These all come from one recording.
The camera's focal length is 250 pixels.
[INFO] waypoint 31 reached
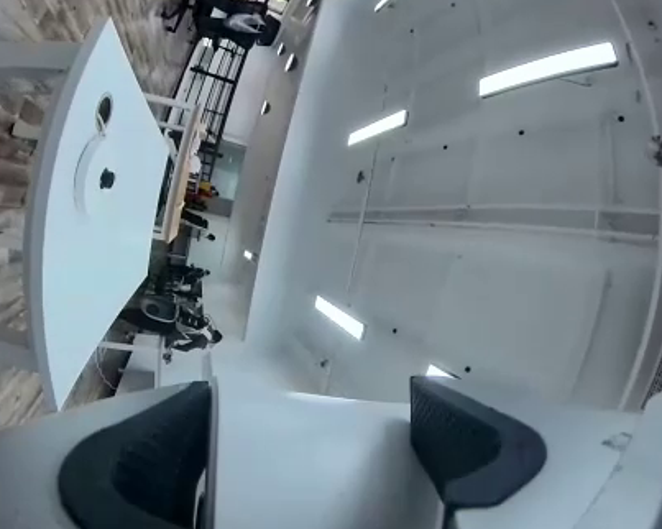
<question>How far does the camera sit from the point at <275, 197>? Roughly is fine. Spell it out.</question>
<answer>Four hundred fifteen centimetres</answer>
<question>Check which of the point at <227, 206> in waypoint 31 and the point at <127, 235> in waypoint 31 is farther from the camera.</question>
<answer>The point at <227, 206> in waypoint 31</answer>
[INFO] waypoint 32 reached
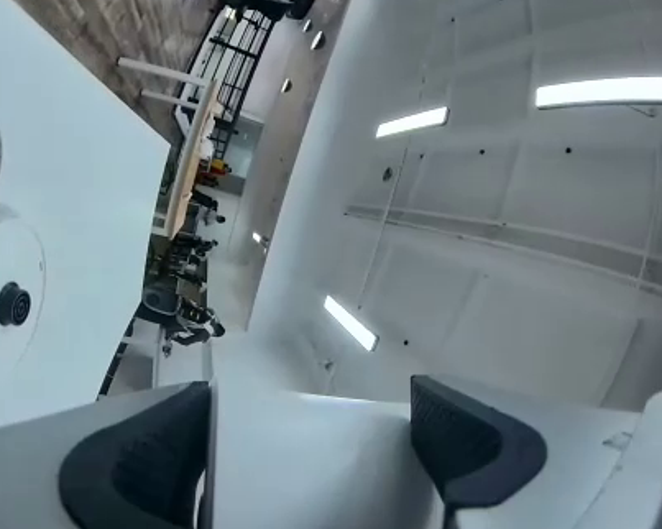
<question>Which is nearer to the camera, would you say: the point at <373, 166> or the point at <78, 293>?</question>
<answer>The point at <78, 293></answer>
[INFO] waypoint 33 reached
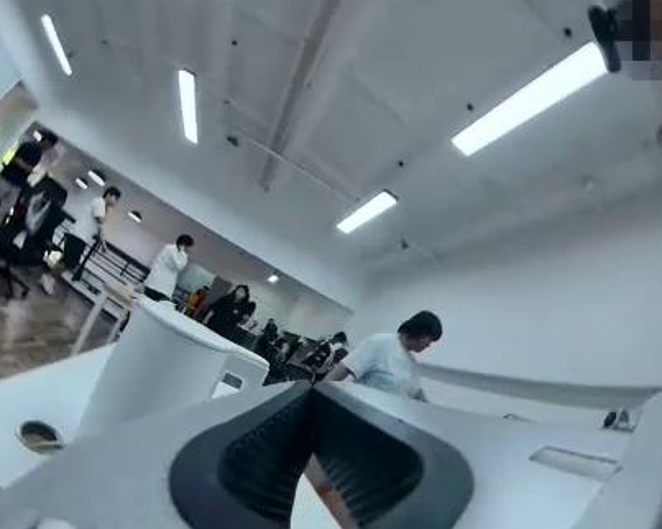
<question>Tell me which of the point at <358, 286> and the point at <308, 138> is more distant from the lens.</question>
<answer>The point at <358, 286></answer>
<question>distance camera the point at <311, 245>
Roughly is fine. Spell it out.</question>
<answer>Four hundred forty-four centimetres</answer>
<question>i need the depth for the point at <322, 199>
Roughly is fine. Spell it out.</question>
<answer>Three hundred ninety-six centimetres</answer>
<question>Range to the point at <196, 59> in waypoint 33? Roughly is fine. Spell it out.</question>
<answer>Two hundred forty-one centimetres</answer>
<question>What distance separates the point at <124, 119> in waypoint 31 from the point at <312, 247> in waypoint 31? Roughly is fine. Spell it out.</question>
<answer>Four hundred thirty centimetres</answer>
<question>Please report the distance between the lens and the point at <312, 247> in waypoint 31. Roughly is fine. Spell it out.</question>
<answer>Four hundred sixty-three centimetres</answer>
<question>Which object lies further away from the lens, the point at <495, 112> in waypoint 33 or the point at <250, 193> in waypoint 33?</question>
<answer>The point at <250, 193> in waypoint 33</answer>
